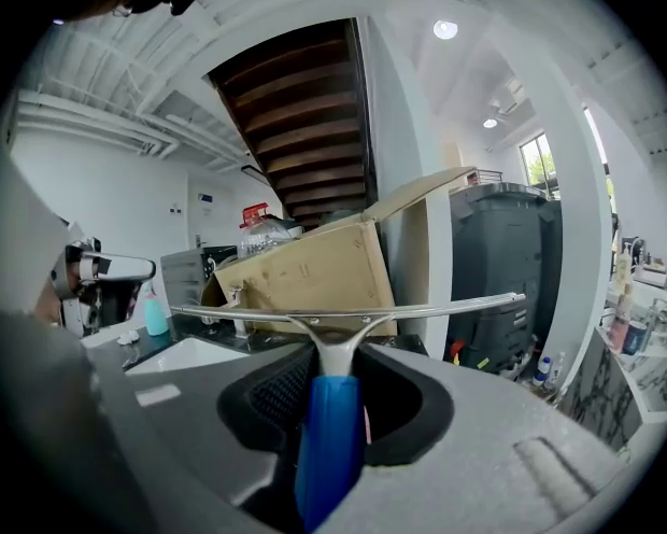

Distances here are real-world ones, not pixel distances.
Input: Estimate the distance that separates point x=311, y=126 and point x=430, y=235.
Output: 64.0in
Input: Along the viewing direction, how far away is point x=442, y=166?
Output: 18.5in
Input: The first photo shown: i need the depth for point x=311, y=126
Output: 52.0in
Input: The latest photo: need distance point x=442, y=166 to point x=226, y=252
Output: 41.6in
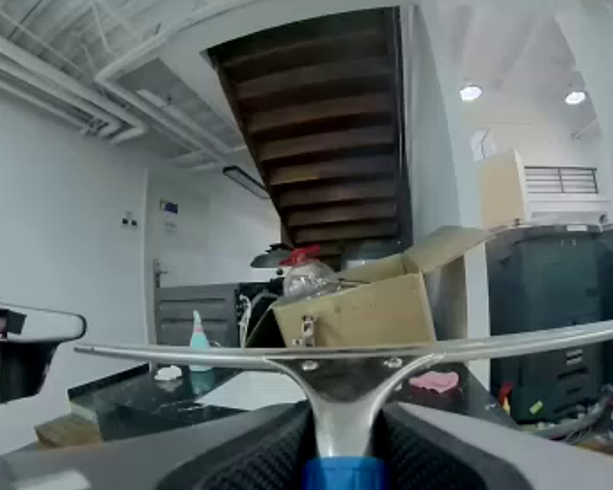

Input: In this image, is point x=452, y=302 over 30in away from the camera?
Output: Yes
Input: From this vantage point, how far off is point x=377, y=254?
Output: 71.4in
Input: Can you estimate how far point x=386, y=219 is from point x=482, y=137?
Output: 173.6in
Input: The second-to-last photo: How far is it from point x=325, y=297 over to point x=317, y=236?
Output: 5.9in
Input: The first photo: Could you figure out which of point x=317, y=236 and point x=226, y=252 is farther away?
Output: Point x=226, y=252
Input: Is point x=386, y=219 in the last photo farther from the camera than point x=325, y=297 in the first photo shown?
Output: Yes
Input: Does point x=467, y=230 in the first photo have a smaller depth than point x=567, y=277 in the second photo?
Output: Yes
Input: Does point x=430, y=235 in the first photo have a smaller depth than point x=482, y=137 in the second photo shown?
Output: Yes
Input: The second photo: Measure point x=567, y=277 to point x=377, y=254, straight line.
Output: 45.9in
